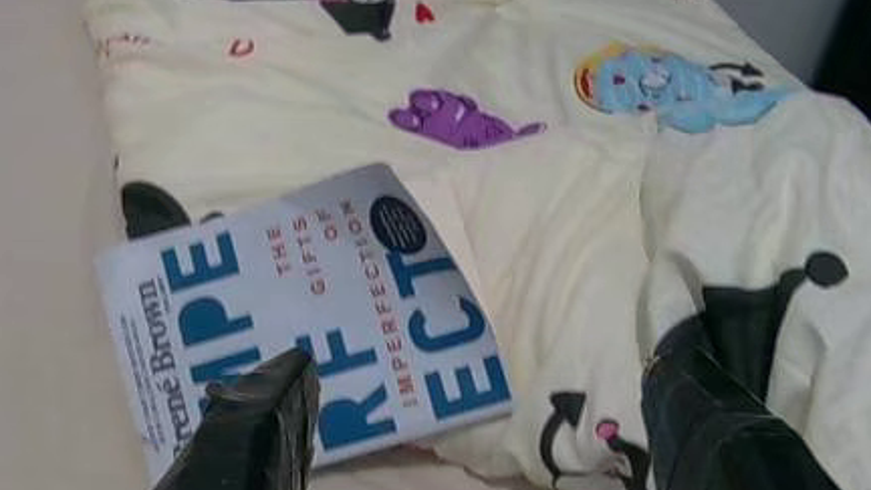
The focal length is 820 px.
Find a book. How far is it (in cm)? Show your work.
Position in the image: (309, 327)
Endpoints: (125, 378), (466, 281)
Span in the image = √((466 − 125)² + (378 − 281)²) = 355 px
Physical span ≈ 18.8 cm
Distance = focal length × physical span / span in the image = 820 × 18.8 / 355 = 43.4 cm
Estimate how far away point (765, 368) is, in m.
0.36
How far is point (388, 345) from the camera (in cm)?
42.4
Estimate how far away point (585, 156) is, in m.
0.50
